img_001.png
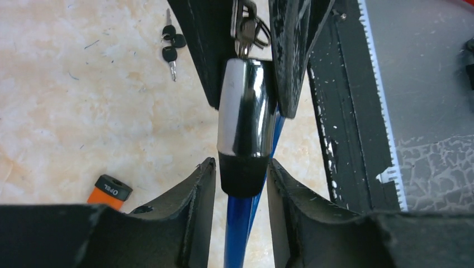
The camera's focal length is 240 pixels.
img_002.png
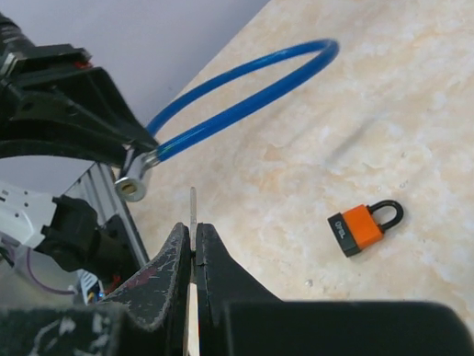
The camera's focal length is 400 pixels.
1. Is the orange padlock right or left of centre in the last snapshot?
right
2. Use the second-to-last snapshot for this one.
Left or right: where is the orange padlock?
left
